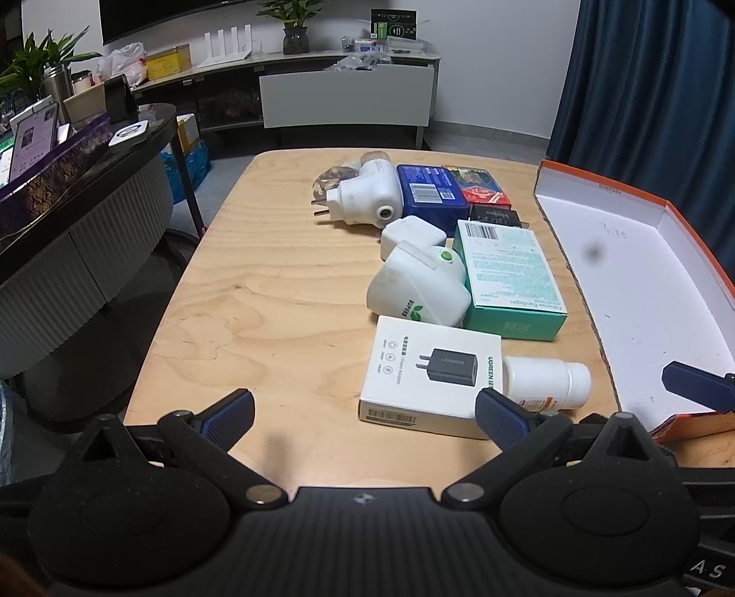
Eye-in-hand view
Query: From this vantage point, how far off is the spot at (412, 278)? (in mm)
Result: 192 millimeters
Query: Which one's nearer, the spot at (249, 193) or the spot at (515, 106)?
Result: The spot at (249, 193)
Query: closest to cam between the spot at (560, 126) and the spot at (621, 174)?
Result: The spot at (621, 174)
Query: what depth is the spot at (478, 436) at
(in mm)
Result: 171 millimeters
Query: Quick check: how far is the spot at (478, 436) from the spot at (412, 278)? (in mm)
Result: 95 millimeters
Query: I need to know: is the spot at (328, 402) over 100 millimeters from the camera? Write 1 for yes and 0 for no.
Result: 1
